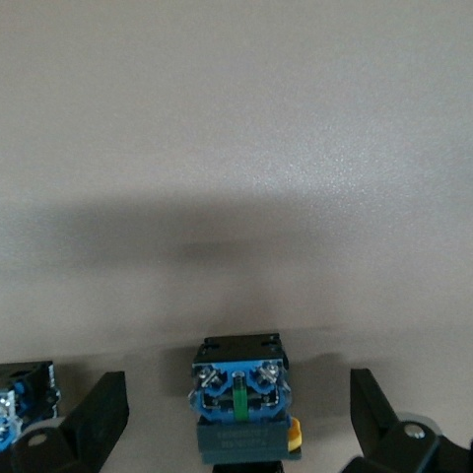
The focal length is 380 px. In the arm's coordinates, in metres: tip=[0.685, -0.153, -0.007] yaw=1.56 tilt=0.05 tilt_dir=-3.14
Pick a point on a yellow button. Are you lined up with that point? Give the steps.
Yellow button: pixel (295, 435)
Spot straight below the gripper: (238, 376)
Error right in the image ≈ 0.023 m
Error up in the image ≈ -0.016 m
Image right, in the arm's axes = (cos(yaw), sin(yaw)) = (cos(1.56), sin(1.56)) = (0.011, 1.000)
Image up, in the arm's axes = (-sin(yaw), cos(yaw)) = (-1.000, 0.011)
Move = error right × image right + error up × image up = 0.023 × (0.011, 1.000) + (-0.016) × (-1.000, 0.011) = (0.016, 0.023) m
Target = tip + move = (0.685, -0.153) + (0.016, 0.023) = (0.701, -0.130) m
Length of the move = √(0.016² + 0.023²) = 0.028 m
Lined up (within 0.02 m)? 0.028 ≥ 0.02, so no
